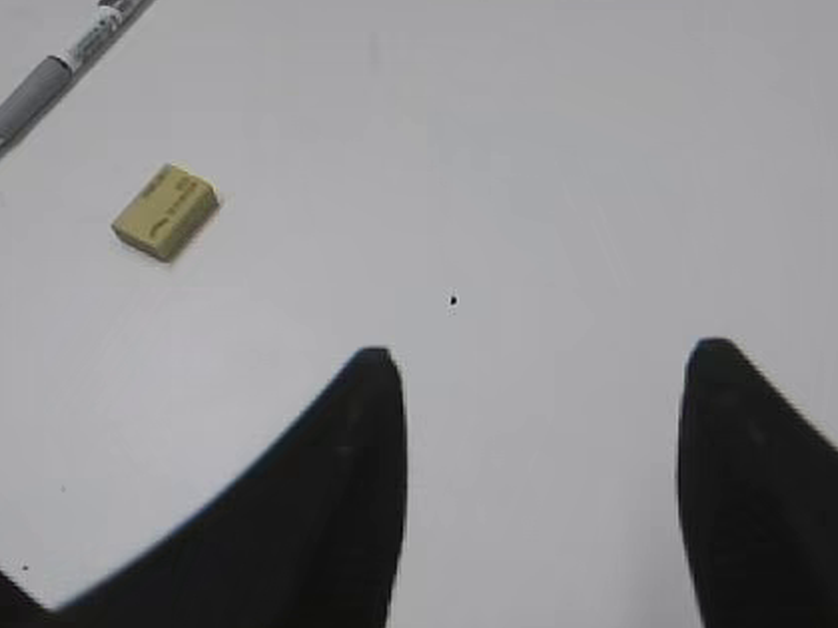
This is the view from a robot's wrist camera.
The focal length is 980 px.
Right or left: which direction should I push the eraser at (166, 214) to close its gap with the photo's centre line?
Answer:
Right
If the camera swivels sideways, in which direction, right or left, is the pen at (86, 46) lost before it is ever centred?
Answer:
Right
